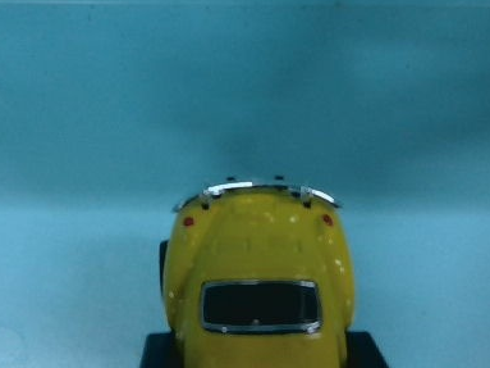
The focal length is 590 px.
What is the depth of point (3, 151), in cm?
19.8
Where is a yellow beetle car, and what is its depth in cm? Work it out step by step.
Position in the image: (255, 258)
Opposite edges: (168, 320), (351, 320)
Span in pixels = 351 - 168 = 183 px
Physical span: about 4.5 cm
Depth = focal length * physical span / span in pixels = 590 * 4.5 / 183 = 14.5 cm
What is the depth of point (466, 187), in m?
0.20
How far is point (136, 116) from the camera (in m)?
0.20
